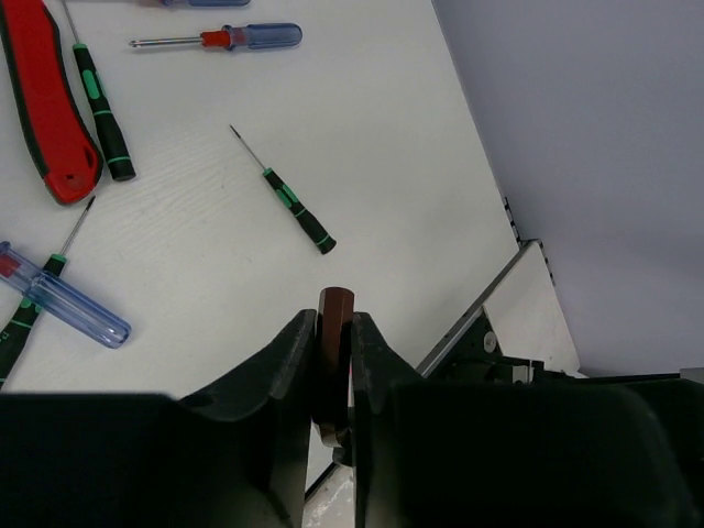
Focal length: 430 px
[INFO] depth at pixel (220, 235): 14.5 inches
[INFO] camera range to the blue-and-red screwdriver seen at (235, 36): 14.4 inches
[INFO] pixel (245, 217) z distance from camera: 15.1 inches
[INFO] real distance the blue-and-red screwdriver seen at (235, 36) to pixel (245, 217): 6.1 inches
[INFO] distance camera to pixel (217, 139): 14.5 inches
